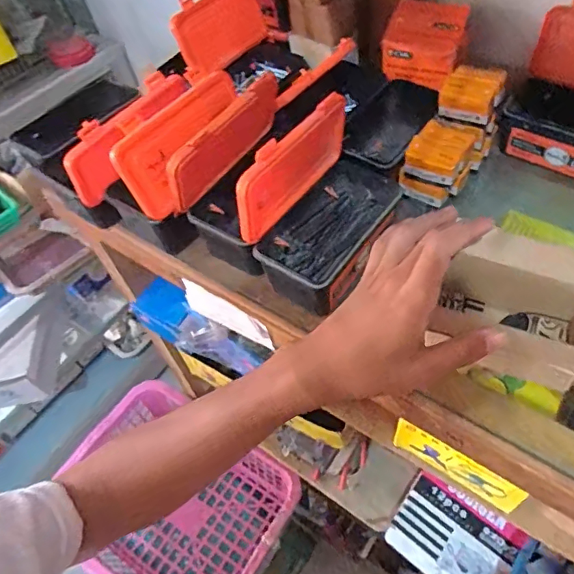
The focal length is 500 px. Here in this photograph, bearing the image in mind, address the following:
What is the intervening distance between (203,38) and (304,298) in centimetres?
34.8

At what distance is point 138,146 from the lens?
16.54 inches

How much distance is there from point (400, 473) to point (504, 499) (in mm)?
314

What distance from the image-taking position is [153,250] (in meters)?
0.540

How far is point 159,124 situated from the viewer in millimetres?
425

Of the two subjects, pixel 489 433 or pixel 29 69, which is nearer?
pixel 489 433

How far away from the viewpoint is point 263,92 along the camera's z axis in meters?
0.451

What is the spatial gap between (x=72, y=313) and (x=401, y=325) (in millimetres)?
1454

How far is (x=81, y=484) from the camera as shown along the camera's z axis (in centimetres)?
41.2

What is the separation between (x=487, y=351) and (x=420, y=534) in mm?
557

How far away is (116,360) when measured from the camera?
5.467 feet

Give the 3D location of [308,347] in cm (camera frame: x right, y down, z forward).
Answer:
(1.6, 4.2, 35.8)

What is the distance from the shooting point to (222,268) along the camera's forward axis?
516mm

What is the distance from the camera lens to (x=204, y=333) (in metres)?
0.630

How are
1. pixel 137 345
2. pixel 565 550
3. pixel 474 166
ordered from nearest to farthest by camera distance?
pixel 474 166 → pixel 565 550 → pixel 137 345

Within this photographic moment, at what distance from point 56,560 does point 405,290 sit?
31.4 centimetres

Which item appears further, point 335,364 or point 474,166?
point 474,166

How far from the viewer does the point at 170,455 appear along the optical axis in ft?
1.284

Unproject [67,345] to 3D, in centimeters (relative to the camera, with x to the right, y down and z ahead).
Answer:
(-68.0, 17.5, 164.3)

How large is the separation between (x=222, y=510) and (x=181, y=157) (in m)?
0.870

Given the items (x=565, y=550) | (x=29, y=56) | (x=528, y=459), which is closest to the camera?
(x=528, y=459)

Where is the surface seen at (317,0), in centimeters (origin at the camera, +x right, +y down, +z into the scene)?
(3.5, -33.2, 54.6)

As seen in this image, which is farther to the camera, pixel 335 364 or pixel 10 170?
pixel 10 170
